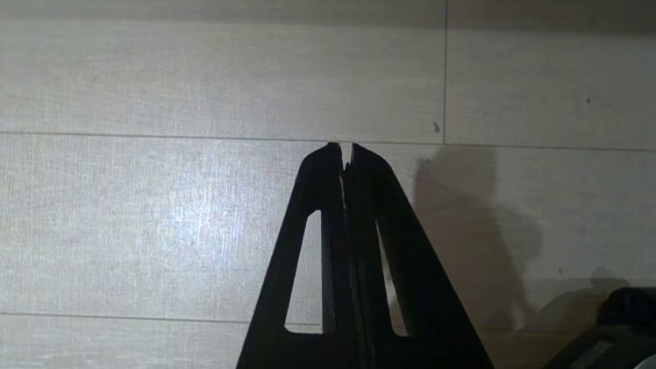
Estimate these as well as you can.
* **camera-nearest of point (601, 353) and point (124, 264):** point (601, 353)
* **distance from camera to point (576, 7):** 628 mm
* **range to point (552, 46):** 627 mm
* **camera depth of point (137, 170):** 606 mm
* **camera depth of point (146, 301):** 602 mm
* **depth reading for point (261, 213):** 610 mm
